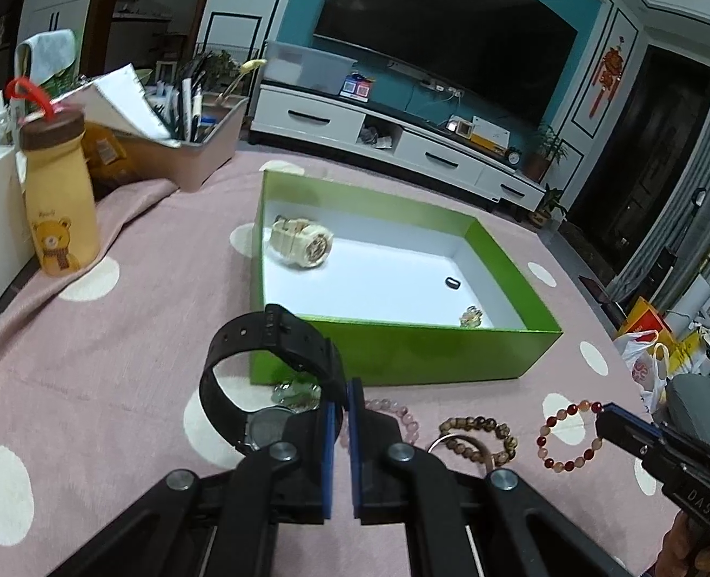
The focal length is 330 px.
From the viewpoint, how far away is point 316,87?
1.58m

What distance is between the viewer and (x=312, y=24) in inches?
59.49

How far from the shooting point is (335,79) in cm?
153.4

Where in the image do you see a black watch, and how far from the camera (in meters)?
(269,375), 0.215 meters

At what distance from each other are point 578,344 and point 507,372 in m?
0.23

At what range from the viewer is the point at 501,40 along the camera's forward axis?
1564 millimetres

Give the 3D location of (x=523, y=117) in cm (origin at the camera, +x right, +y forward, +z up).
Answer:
(122.7, 194.5, 123.9)

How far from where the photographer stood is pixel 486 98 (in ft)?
6.08

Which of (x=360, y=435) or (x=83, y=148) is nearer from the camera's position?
(x=360, y=435)

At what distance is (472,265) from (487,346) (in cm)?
19.0

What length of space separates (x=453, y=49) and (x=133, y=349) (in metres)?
2.25

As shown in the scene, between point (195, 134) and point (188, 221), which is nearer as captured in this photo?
point (188, 221)

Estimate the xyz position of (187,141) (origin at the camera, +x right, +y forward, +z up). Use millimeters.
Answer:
(-211, 357, 191)

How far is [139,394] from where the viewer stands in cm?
17.9

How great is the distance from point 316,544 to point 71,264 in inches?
11.66

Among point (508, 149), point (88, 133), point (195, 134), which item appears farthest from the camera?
point (508, 149)

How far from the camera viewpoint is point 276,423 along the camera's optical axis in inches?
5.44

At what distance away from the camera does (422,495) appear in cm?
6.1
